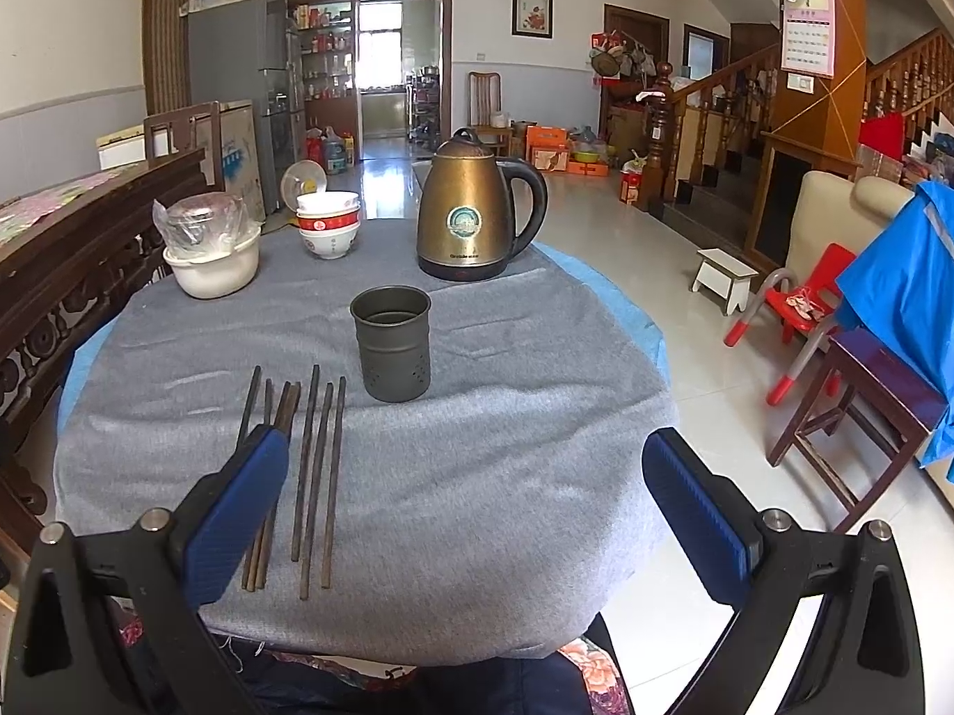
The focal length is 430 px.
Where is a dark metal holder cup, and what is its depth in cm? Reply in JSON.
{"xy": [392, 344], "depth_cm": 40.5}
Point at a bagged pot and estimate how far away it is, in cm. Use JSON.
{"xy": [208, 250], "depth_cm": 58.3}
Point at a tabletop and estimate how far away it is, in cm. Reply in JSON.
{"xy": [524, 438], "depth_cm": 40.0}
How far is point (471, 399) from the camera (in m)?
0.436
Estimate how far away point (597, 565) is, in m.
0.279
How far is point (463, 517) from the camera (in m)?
0.321
